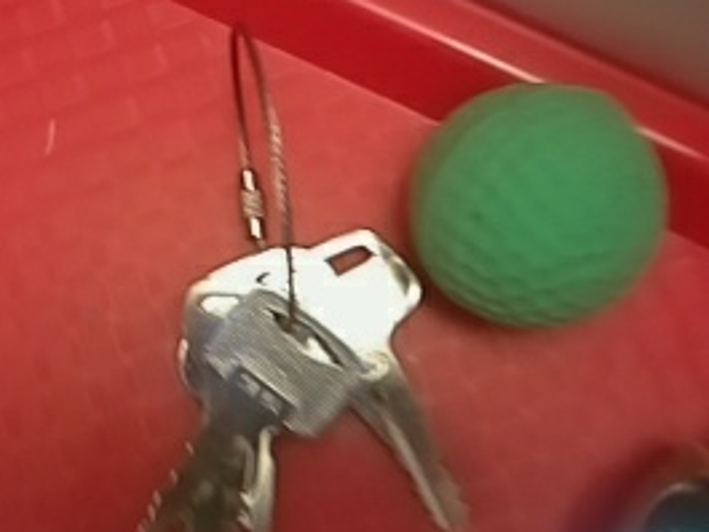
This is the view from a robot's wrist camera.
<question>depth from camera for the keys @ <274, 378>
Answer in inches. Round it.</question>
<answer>6 inches</answer>
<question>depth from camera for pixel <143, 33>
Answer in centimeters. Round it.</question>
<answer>17 centimeters</answer>
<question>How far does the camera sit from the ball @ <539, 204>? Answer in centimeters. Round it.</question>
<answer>14 centimeters</answer>
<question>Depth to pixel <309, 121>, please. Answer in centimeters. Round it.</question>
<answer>17 centimeters</answer>
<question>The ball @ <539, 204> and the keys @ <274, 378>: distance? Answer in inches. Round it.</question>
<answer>2 inches</answer>
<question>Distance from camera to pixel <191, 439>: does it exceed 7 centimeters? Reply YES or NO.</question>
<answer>YES</answer>
